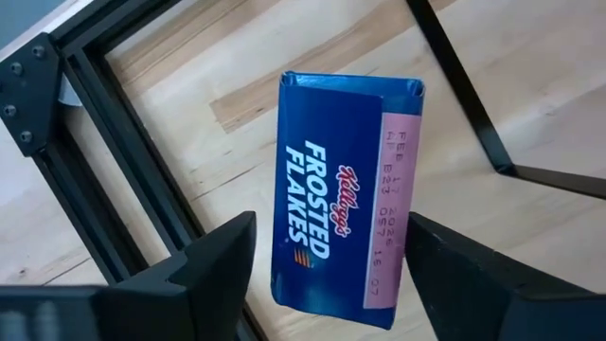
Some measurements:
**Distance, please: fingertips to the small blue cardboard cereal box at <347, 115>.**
0.045 m

